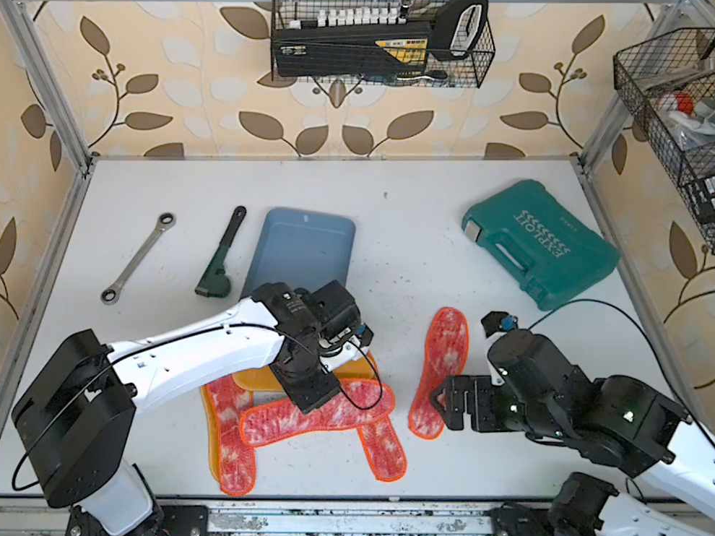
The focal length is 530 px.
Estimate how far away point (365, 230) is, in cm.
110.4
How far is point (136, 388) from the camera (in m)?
0.453
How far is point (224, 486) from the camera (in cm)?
79.1
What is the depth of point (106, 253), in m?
1.070
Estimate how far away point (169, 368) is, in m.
0.482
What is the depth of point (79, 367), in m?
0.452
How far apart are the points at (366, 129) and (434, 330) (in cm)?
47.9
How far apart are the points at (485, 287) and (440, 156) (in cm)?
36.6
